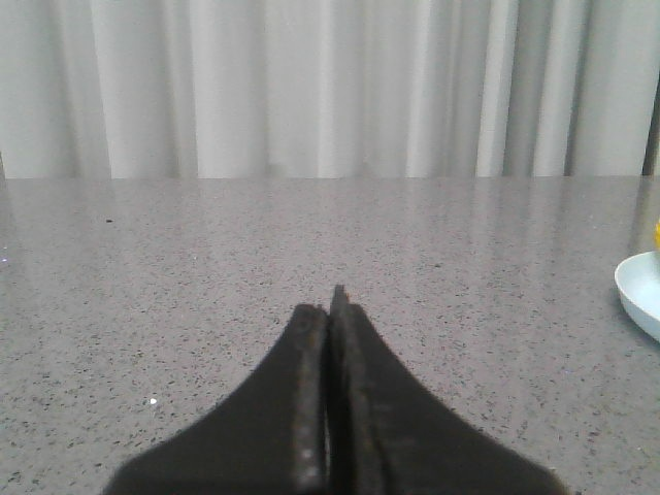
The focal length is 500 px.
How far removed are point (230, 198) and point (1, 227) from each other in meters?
0.24

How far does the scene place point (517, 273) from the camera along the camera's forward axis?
411 mm

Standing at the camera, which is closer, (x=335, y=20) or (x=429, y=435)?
(x=429, y=435)

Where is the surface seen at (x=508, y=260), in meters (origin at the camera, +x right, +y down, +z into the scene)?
(0.153, 0.031, 0.437)

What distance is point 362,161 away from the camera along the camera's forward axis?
0.74m

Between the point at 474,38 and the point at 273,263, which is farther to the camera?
the point at 474,38

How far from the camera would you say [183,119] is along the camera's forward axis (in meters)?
0.72

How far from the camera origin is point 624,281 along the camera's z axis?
14.24 inches

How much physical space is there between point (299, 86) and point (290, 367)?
2.143ft

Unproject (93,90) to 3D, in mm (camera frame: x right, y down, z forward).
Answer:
(-328, -186, 705)

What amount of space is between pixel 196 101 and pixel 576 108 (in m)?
0.54

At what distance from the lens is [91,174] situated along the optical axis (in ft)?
2.46

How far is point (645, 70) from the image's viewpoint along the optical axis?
706mm

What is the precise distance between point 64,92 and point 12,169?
13.4 cm

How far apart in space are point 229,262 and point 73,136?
1.428ft

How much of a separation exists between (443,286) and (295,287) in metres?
0.11

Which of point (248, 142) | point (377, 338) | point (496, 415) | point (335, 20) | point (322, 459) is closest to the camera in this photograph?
point (322, 459)

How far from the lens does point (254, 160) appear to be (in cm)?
73.2

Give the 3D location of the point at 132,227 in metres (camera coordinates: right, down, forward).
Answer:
(-0.208, 0.003, 0.532)

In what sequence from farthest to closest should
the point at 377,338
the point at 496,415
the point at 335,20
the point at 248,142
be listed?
the point at 248,142 > the point at 335,20 > the point at 496,415 > the point at 377,338

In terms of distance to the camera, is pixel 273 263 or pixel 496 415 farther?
pixel 273 263

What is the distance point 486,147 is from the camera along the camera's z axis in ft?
2.41

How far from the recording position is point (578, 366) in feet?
0.94
